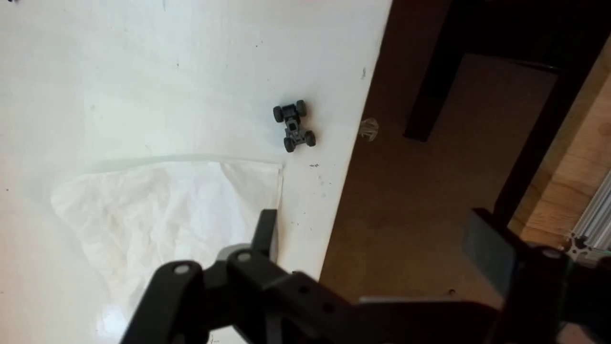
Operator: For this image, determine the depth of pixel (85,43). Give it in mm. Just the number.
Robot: 269
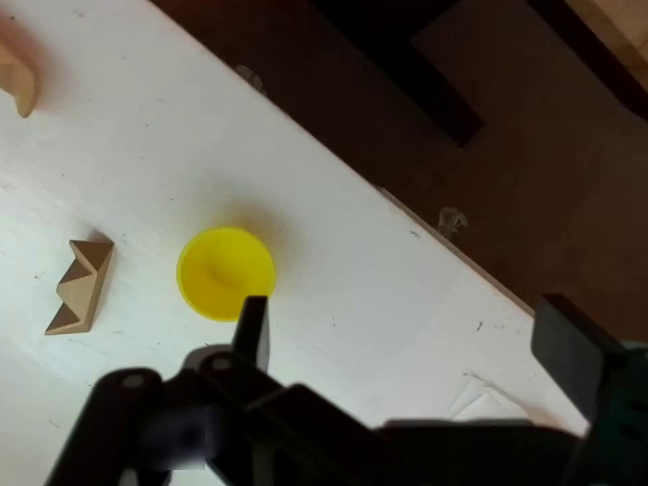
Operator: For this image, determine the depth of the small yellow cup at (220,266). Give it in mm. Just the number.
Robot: 317
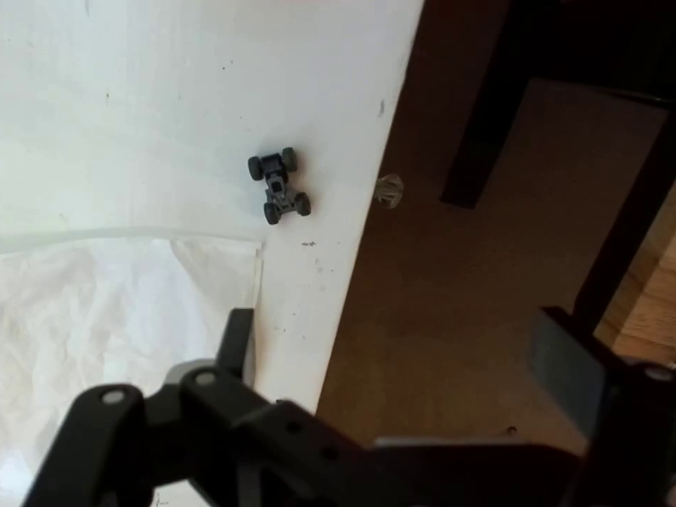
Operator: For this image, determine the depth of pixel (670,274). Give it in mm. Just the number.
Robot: 392
